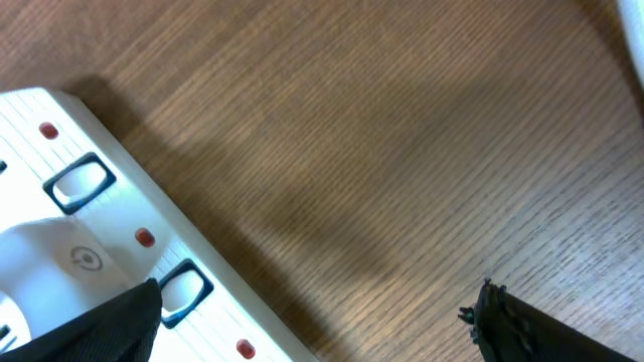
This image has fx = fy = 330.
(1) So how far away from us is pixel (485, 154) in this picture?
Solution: 13.2 cm
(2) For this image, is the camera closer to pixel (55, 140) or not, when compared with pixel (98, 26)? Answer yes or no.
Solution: yes
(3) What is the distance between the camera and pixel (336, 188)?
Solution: 13.5 cm
